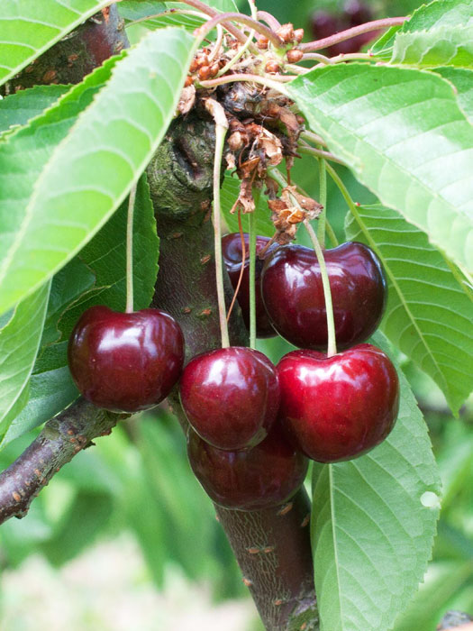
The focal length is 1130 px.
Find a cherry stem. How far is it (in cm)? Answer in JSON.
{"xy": [216, 214], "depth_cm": 23.2}
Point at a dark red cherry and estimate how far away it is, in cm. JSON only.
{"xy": [309, 299], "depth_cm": 24.6}
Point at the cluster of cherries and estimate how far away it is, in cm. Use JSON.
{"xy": [247, 385], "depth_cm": 22.5}
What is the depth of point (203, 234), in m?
0.259
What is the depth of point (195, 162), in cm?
24.3
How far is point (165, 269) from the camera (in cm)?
26.1
